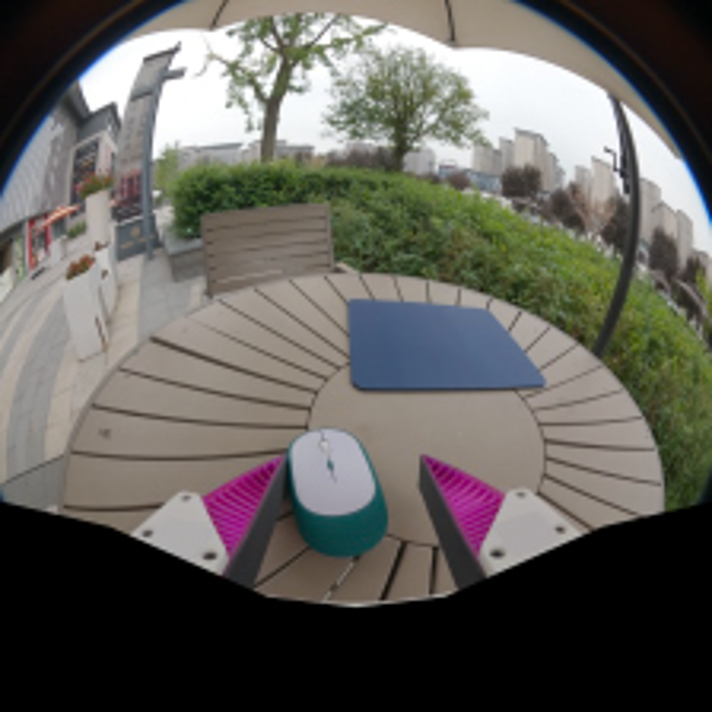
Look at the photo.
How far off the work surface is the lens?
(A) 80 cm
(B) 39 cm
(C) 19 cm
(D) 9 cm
C
